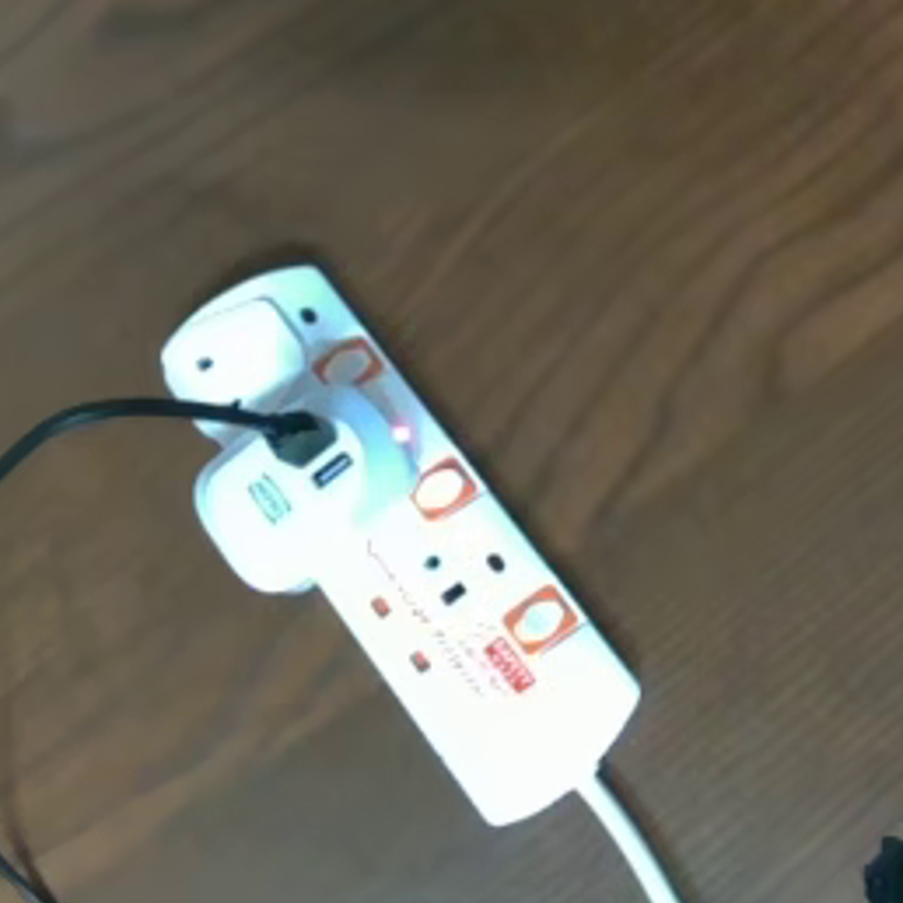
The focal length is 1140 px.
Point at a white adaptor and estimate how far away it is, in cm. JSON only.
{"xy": [362, 512], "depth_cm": 35.8}
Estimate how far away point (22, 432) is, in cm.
45.1
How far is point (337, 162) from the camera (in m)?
0.433
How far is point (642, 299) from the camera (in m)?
0.398
